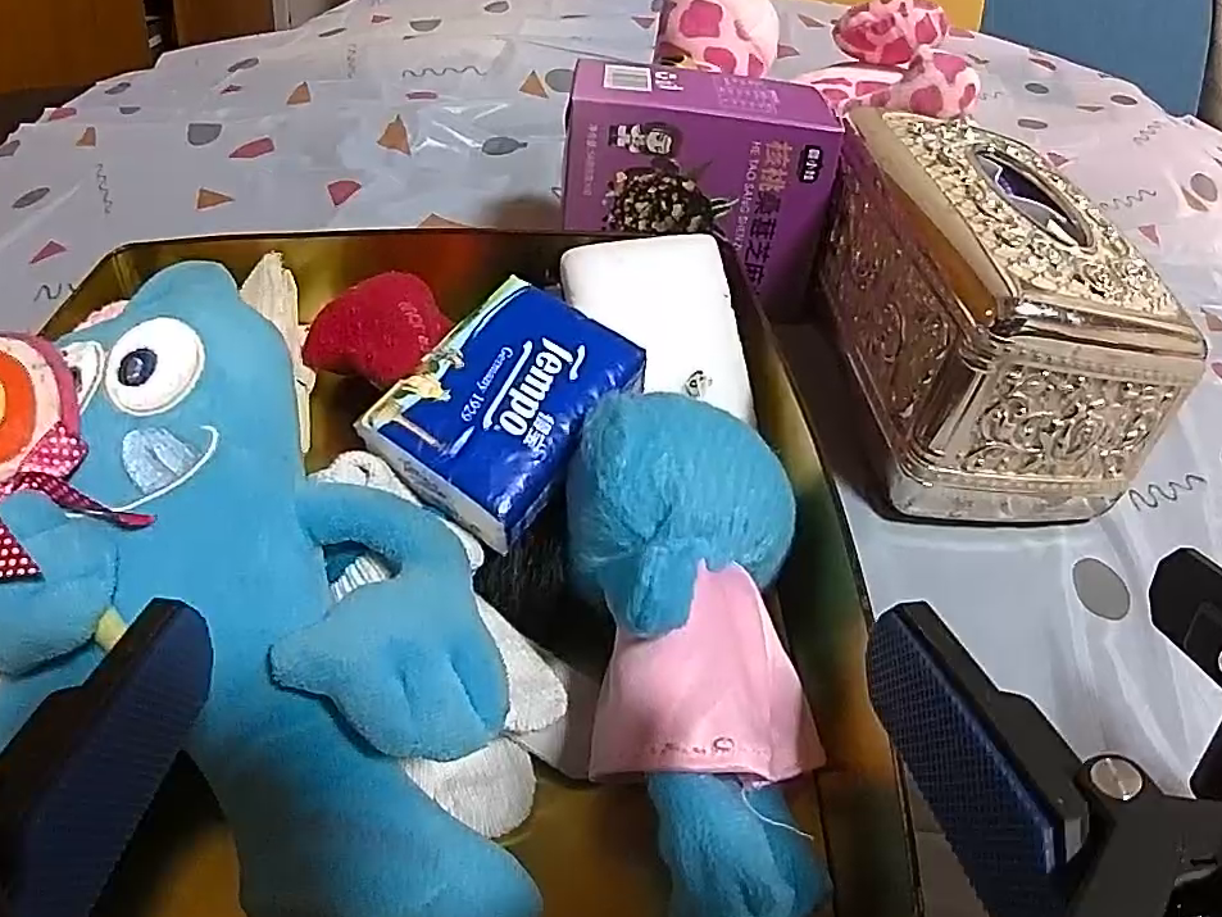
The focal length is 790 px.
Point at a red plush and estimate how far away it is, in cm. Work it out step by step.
Location: (378, 326)
Endpoints: (335, 374), (426, 283)
Size in the image = sqrt((426 - 335)^2 + (374 - 283)^2) = 129 px
Real size: about 4.8 cm
Depth = focal length * real size / size in the image = 790 * 4.8 / 129 = 29.4 cm
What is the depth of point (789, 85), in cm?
33.9
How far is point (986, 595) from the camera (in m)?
0.244
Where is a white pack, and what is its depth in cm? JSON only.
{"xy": [654, 300], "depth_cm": 26.9}
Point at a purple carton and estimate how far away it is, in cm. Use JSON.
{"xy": [699, 178], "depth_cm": 32.3}
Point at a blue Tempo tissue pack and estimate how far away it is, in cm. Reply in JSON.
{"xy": [507, 403], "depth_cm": 22.2}
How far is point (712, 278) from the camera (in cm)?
27.4
